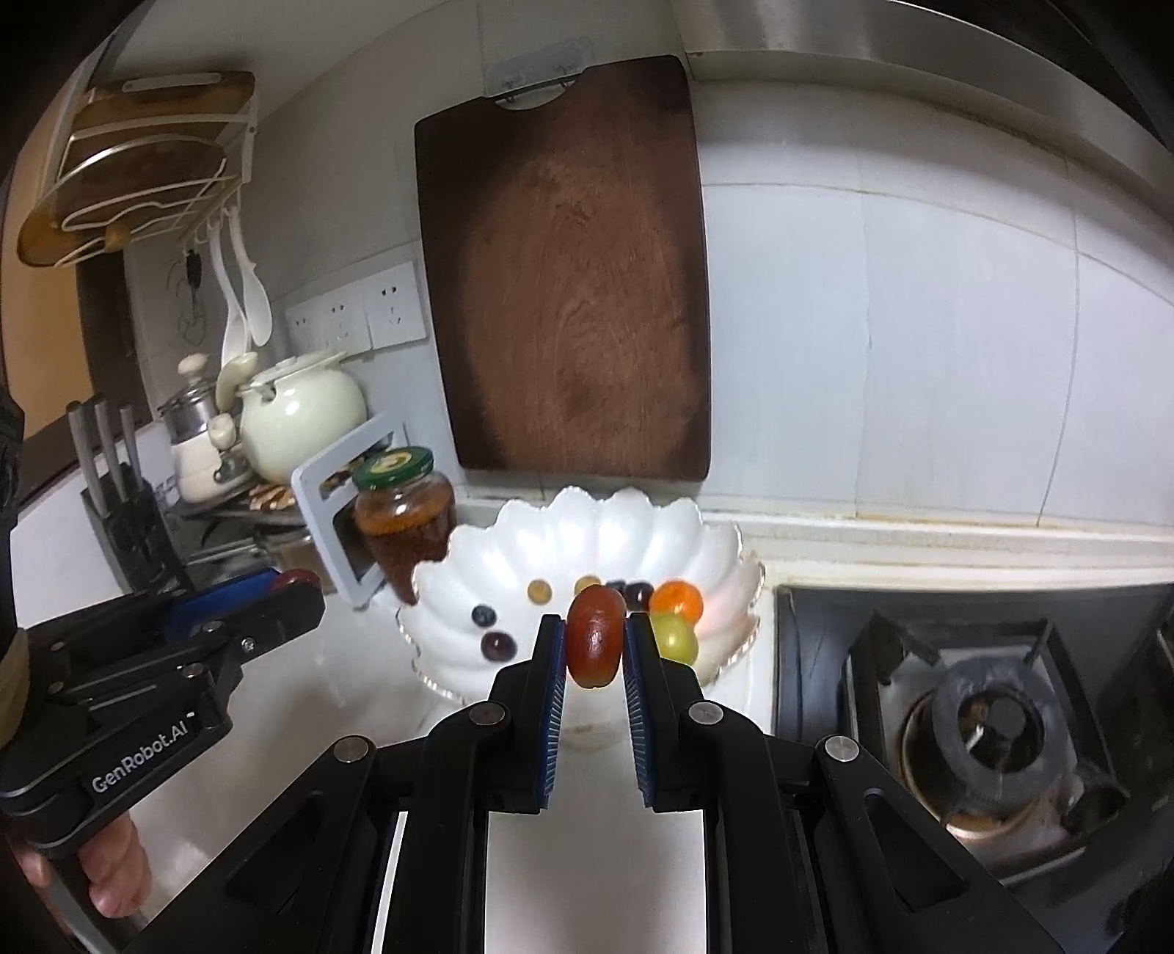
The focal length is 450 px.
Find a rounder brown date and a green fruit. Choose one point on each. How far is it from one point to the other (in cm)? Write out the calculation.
Rounder brown date: pixel (596, 614), depth: about 12.0 cm
Green fruit: pixel (674, 634), depth: about 30.1 cm
Gap in the image plane: about 8.2 cm
Depth gap = 30.1 - 12.0 = 18.1 cm
Straight-line distance = sqrt(gap in the image plane^2 + depth gap^2) = sqrt(8.2^2 + 18.1^2) = 19.9 cm
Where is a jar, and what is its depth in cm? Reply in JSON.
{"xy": [405, 514], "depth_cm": 38.1}
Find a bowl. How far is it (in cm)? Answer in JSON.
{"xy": [617, 538], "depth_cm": 45.2}
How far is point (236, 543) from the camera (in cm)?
46.6
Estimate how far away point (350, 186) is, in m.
0.375
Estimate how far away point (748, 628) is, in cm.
28.3
